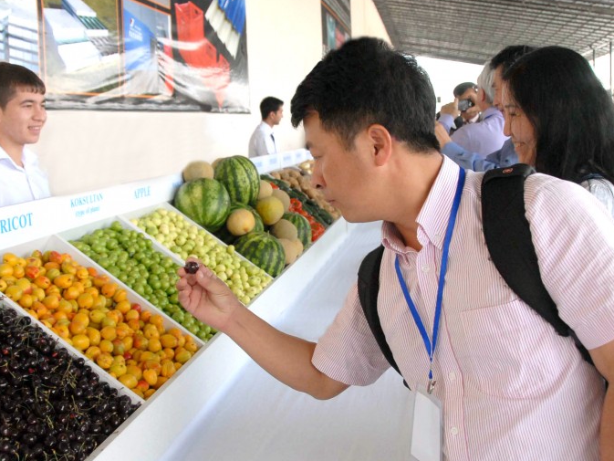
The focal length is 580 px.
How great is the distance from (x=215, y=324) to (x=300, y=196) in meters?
3.69

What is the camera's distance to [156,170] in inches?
238

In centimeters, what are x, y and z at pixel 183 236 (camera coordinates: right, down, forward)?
(-68, 3, 313)

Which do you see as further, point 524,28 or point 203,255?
point 524,28

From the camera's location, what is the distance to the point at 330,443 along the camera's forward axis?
185cm

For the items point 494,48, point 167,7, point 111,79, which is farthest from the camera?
point 494,48

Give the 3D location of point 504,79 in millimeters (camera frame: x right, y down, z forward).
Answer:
(560, -429, 1684)

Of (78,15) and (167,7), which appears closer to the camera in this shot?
(78,15)

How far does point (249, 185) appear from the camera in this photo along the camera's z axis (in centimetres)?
391

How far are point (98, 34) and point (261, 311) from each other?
316cm

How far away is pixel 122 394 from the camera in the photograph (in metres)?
1.71

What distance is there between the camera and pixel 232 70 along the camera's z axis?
7.63 metres

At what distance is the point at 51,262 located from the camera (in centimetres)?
222

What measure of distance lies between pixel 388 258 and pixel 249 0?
797 cm

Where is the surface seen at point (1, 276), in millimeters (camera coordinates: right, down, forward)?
(-1087, 162, 1990)

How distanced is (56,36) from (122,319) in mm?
2854

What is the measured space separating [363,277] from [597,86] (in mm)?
924

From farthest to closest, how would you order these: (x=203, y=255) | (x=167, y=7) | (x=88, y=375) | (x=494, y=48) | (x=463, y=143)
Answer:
1. (x=494, y=48)
2. (x=167, y=7)
3. (x=463, y=143)
4. (x=203, y=255)
5. (x=88, y=375)

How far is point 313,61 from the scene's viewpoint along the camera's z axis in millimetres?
12631

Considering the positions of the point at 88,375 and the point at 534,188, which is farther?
the point at 88,375

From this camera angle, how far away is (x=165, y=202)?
11.5 ft

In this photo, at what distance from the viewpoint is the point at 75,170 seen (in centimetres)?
481

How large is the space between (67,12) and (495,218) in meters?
4.25
